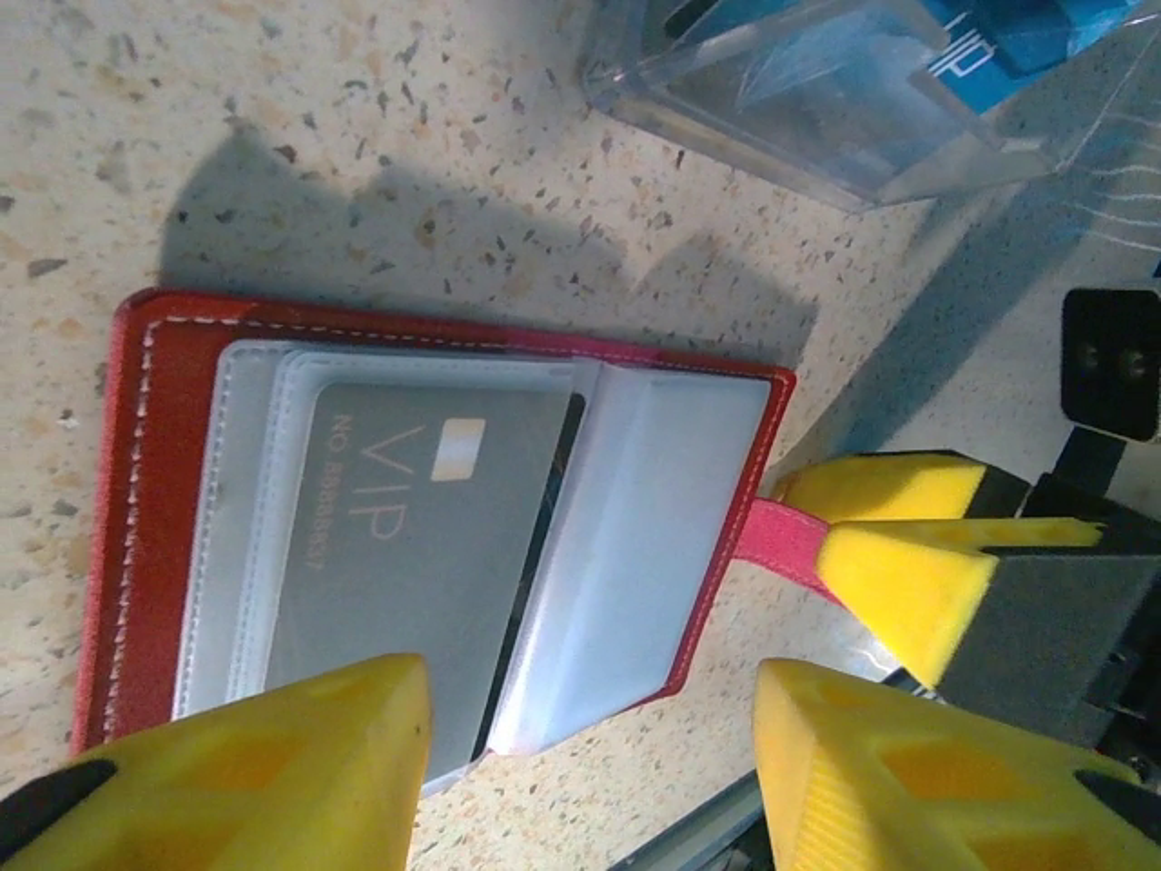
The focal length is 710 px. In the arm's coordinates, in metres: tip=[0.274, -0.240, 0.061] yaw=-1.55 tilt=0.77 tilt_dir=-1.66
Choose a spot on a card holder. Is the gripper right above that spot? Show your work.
Card holder: at (149, 470)
Going straight down, the gripper lands at: (422, 548)
Gap right in the image ≈ -0.032 m
Gap up in the image ≈ 0.030 m
Image right, in the arm's axes = (cos(yaw), sin(yaw)) = (cos(-1.55), sin(-1.55)) = (0.021, -1.000)
Image up, in the arm's axes = (-sin(yaw), cos(yaw)) = (1.000, 0.021)
Move = gap right × image right + gap up × image up = -0.032 × (0.021, -1.000) + 0.030 × (1.000, 0.021) = (0.029, 0.033) m
Goal = tip + move = (0.274, -0.240) + (0.029, 0.033) = (0.303, -0.207) m
Distance to move = √(0.029² + 0.033²) = 0.044 m
Lined up (within 0.02 m)? 0.044 ≥ 0.02, so no
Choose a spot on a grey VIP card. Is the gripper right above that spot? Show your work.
Grey VIP card: at (418, 527)
Going straight down, the gripper lands at: (422, 548)
Gap right in the image ≈ 0.000 m
Gap up in the image ≈ 0.005 m
Image right, in the arm's axes = (cos(yaw), sin(yaw)) = (cos(-1.55), sin(-1.55)) = (0.021, -1.000)
Image up, in the arm's axes = (-sin(yaw), cos(yaw)) = (1.000, 0.021)
Move = gap right × image right + gap up × image up = 0.000 × (0.021, -1.000) + 0.005 × (1.000, 0.021) = (0.005, 0.000) m
Goal = tip + move = (0.274, -0.240) + (0.005, 0.000) = (0.279, -0.240) m
Distance to move = √(0.005² + 0.000²) = 0.005 m
Lined up (within 0.02 m)? 0.005 < 0.02, so yes
